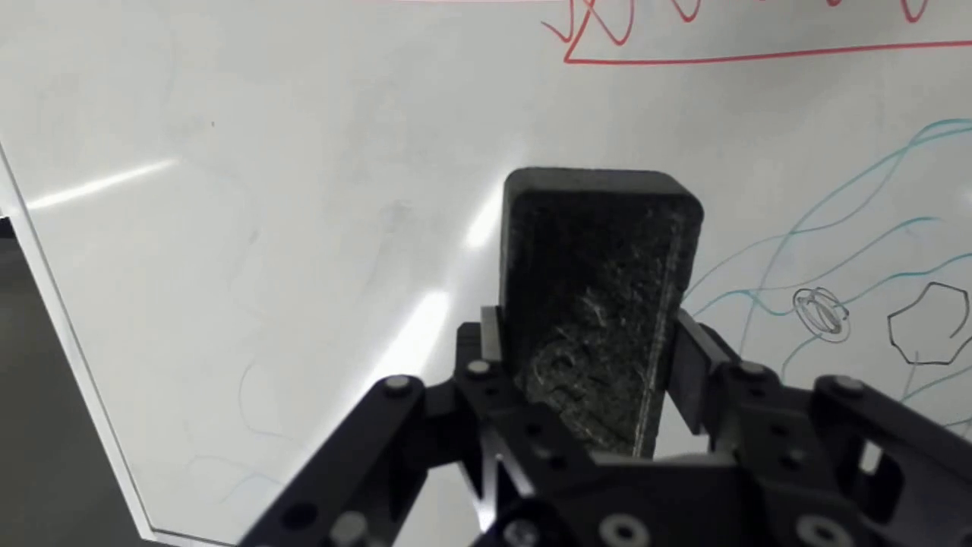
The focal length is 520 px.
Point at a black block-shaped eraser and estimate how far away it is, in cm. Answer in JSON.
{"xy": [600, 251], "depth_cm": 13.8}
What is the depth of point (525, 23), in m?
0.276
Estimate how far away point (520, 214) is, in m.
0.134
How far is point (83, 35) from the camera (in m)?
0.333
